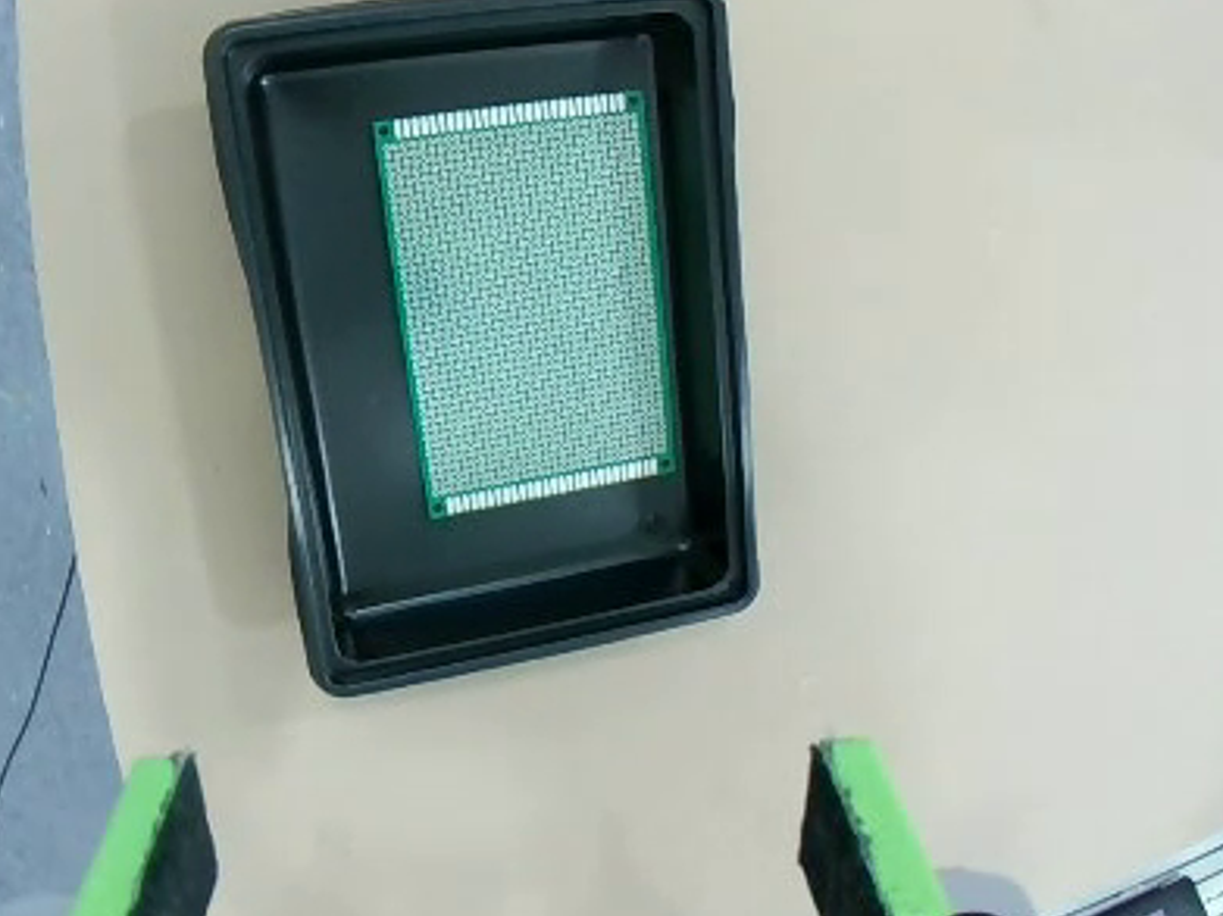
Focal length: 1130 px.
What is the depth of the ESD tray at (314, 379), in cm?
31.1
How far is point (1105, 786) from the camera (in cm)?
45.9
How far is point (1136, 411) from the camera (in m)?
0.40
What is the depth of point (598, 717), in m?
0.38
